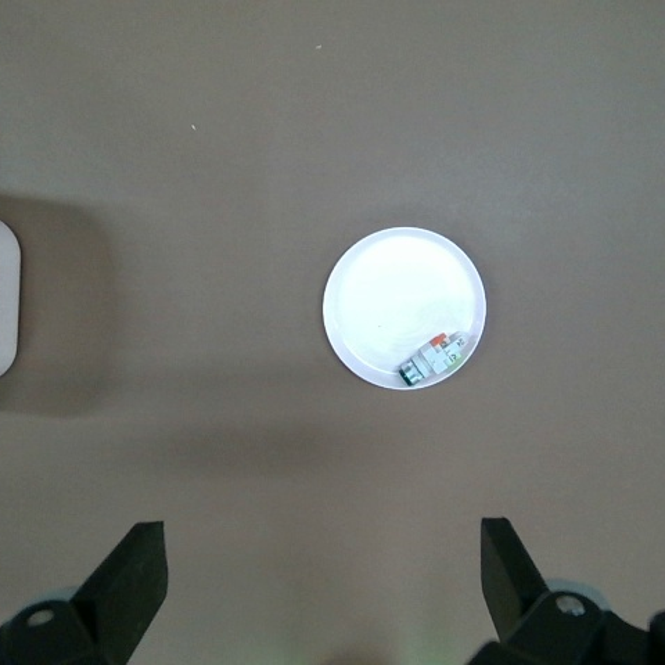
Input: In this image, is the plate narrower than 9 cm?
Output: no
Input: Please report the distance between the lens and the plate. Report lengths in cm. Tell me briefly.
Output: 61.8 cm or so.
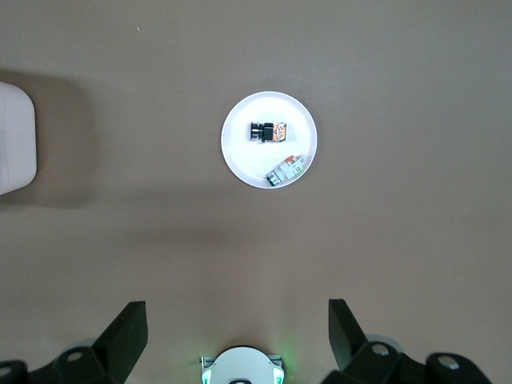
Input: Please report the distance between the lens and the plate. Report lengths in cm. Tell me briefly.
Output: 61.3 cm or so.
